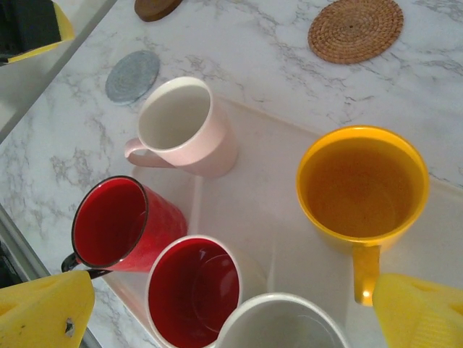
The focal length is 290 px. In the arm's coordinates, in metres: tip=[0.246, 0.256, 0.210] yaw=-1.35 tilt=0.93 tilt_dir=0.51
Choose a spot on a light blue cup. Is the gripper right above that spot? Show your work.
Light blue cup: at (282, 323)
Going straight down, the gripper lands at: (287, 298)
Error right in the image ≈ -0.023 m
Error up in the image ≈ -0.017 m
Image right, in the arm's axes = (cos(yaw), sin(yaw)) = (cos(-1.35), sin(-1.35)) = (0.219, -0.976)
Image up, in the arm's axes = (-sin(yaw), cos(yaw)) = (0.976, 0.219)
Move = error right × image right + error up × image up = -0.023 × (0.219, -0.976) + (-0.017) × (0.976, 0.219) = (-0.022, 0.019) m
Goal = tip + move = (0.246, 0.256) + (-0.022, 0.019) = (0.224, 0.275) m
Length of the move = √((-0.022)² + 0.019²) = 0.029 m
Lined up (within 0.02 m)? 0.029 ≥ 0.02, so no
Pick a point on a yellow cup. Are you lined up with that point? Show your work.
Yellow cup: at (362, 185)
Going straight down, the gripper lands at: (287, 298)
Error right in the image ≈ 0.062 m
Error up in the image ≈ 0.101 m
Image right, in the arm's axes = (cos(yaw), sin(yaw)) = (cos(-1.35), sin(-1.35)) = (0.219, -0.976)
Image up, in the arm's axes = (-sin(yaw), cos(yaw)) = (0.976, 0.219)
Move = error right × image right + error up × image up = 0.062 × (0.219, -0.976) + 0.101 × (0.976, 0.219) = (0.112, -0.038) m
Goal = tip + move = (0.246, 0.256) + (0.112, -0.038) = (0.358, 0.218) m
Length of the move = √(0.112² + (-0.038)²) = 0.118 m
Lined up (within 0.02 m)? 0.118 ≥ 0.02, so no
